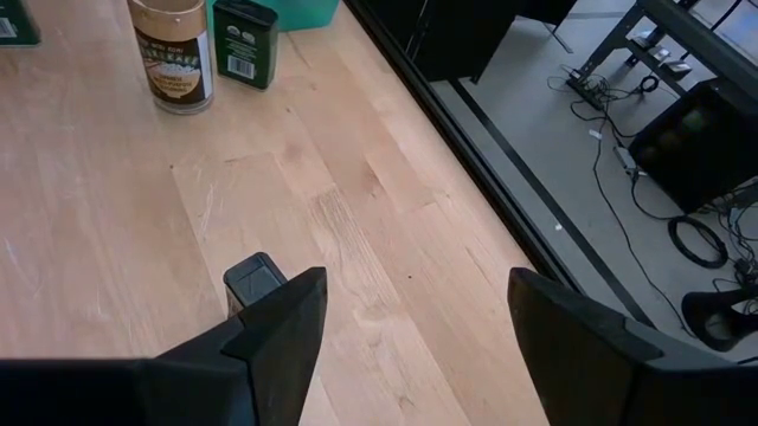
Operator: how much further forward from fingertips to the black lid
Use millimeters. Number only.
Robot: 322
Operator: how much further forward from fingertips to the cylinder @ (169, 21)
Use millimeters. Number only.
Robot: 241
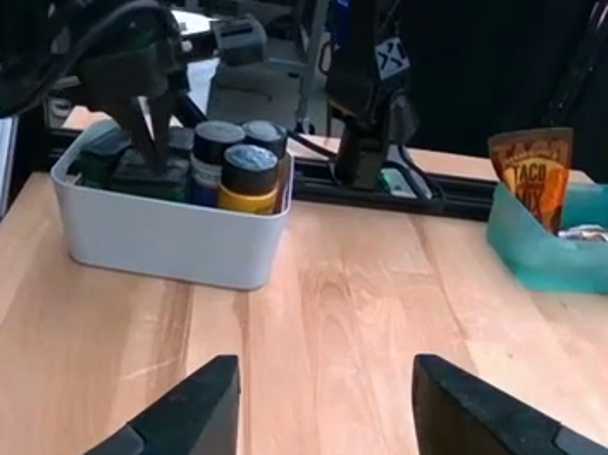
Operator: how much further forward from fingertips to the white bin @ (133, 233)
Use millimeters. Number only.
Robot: 340
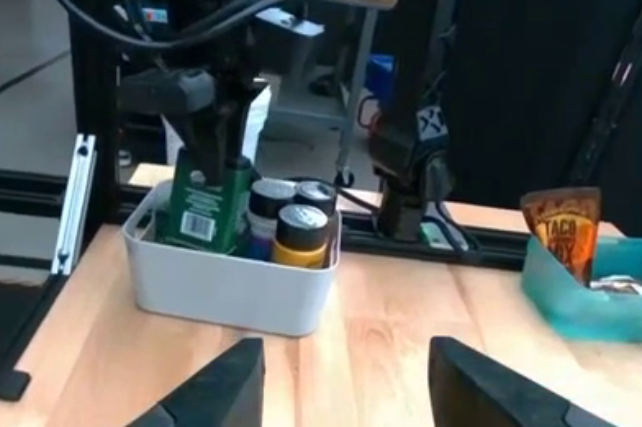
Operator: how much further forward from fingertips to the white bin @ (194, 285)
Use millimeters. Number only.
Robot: 338
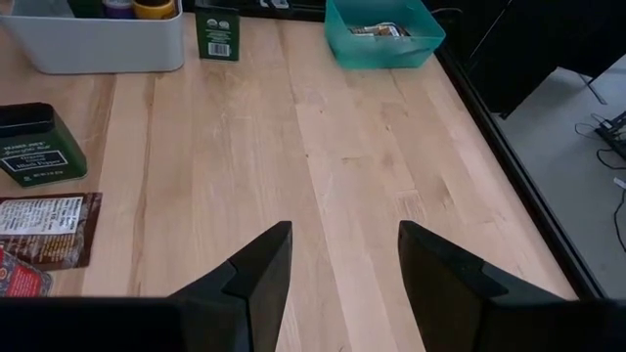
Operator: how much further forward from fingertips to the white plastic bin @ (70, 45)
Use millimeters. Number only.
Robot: 303
